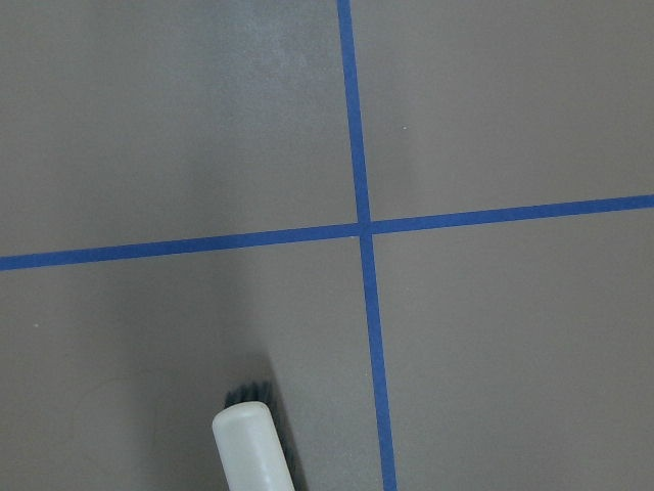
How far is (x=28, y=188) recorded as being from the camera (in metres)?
0.344

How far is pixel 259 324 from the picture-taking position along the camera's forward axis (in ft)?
1.146

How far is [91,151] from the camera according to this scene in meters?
0.347

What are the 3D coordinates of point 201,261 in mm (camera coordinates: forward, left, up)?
(349, 93, -13)

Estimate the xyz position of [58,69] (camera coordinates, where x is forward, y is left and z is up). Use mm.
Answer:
(347, 199, 129)

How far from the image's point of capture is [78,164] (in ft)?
1.136

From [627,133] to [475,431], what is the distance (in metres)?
0.256

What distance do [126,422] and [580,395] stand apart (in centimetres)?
33.9

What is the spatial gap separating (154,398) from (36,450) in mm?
93

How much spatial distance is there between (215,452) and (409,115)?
28.9 centimetres

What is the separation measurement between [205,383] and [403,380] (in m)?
0.146

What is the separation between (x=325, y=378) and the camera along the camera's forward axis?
0.350 metres

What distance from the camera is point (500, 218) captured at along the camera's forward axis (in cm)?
35.8

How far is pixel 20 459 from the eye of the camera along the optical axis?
1.116 ft

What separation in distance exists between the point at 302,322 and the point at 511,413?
0.171 metres

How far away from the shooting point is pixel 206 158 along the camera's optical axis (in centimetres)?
35.0

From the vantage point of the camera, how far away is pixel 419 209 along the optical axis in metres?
0.356

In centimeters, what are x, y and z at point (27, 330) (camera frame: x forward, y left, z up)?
(34.2, 21.9, -6.3)
